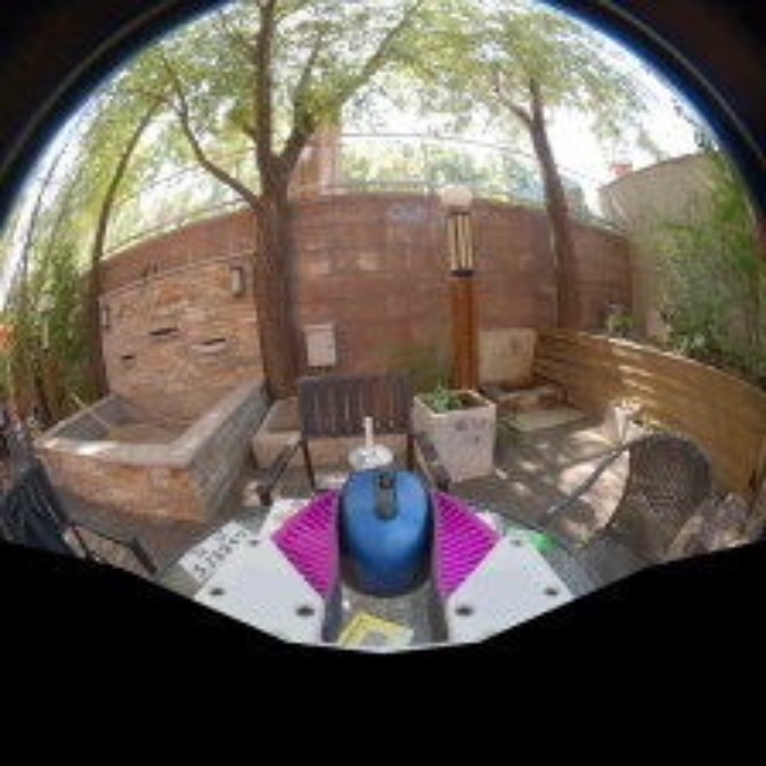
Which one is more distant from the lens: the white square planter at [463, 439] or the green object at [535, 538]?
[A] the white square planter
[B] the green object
[A]
